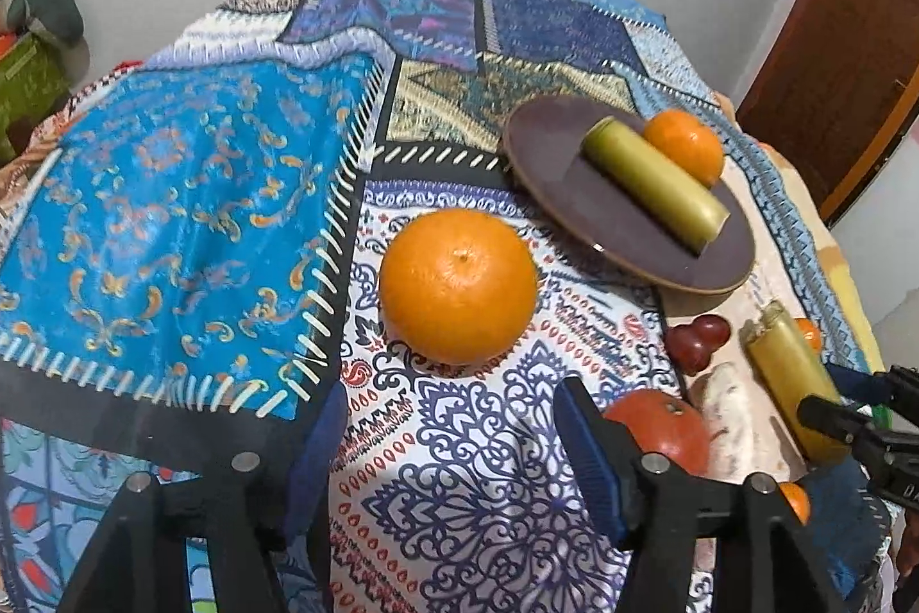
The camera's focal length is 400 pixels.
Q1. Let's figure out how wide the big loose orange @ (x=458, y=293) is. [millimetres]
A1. 61

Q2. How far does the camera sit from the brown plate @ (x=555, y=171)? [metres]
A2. 0.23

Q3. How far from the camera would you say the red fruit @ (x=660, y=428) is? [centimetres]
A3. 12

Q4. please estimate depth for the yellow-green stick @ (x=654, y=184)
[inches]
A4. 8

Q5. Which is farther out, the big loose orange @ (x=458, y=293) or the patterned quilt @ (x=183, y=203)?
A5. patterned quilt

